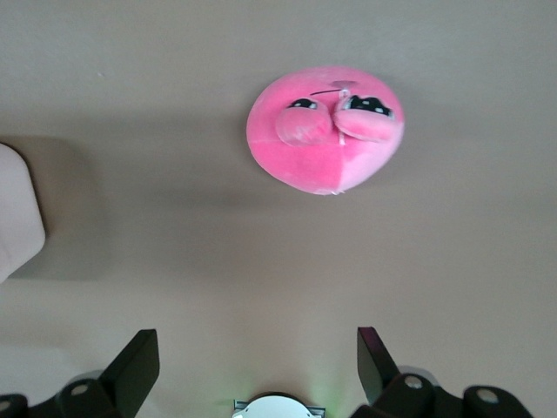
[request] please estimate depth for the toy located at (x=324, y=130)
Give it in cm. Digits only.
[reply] 30.7
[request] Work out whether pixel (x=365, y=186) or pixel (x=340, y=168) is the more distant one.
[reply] pixel (x=365, y=186)
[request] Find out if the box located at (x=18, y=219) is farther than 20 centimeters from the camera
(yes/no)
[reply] yes
